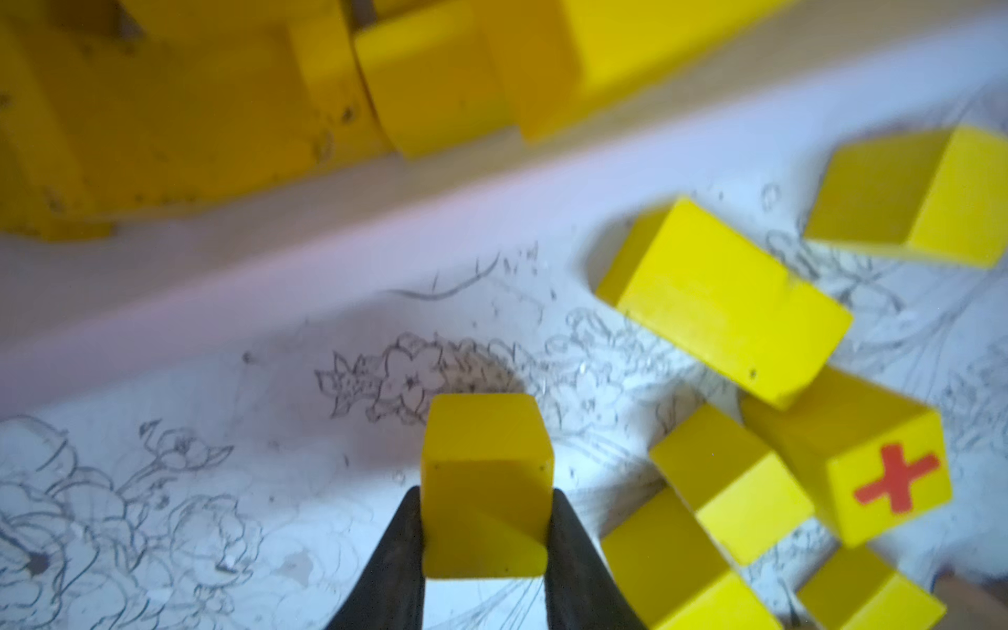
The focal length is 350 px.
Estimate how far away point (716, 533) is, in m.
0.093
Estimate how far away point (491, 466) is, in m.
0.076
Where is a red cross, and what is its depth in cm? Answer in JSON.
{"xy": [894, 484], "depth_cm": 8.8}
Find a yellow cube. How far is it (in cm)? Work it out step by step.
Pixel: (488, 449)
Opposite edges: (421, 486), (552, 486)
Size in the image = 552 - 421 = 131 px
True size: about 2.9 cm
Distance from the camera = focal length * true size / size in the image = 350 * 2.9 / 131 = 7.7 cm
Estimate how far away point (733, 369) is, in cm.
9.4
